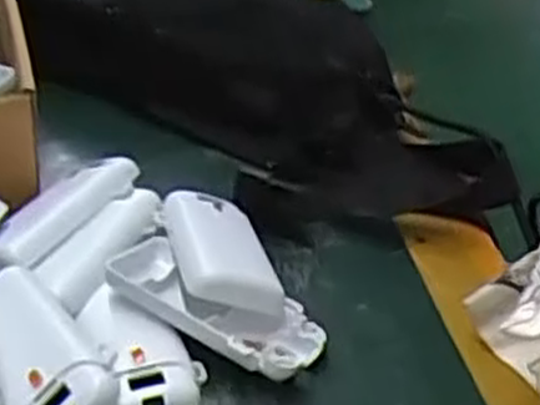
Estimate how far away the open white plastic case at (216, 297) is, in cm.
43.0
